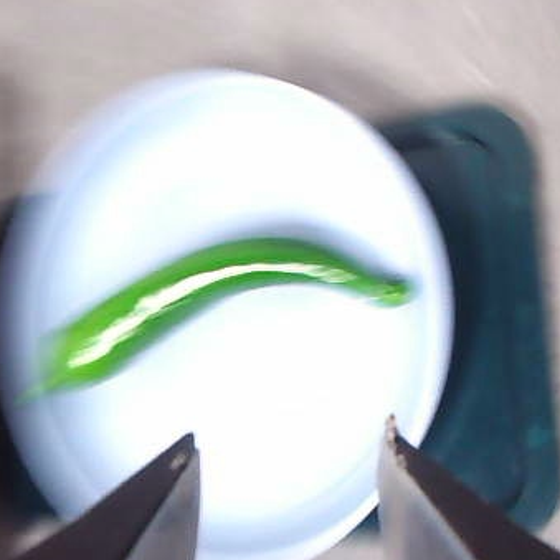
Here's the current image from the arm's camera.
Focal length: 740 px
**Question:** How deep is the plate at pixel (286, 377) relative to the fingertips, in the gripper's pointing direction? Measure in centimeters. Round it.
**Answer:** 16 centimetres

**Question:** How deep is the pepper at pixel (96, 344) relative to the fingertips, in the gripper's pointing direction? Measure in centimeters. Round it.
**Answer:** 17 centimetres

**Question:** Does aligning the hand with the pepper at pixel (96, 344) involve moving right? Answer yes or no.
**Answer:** no

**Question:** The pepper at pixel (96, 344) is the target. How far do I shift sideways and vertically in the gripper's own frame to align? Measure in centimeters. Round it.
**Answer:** 8 centimetres left and 5 centimetres down

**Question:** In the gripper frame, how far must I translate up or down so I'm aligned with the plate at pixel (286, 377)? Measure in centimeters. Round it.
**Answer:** 6 centimetres down

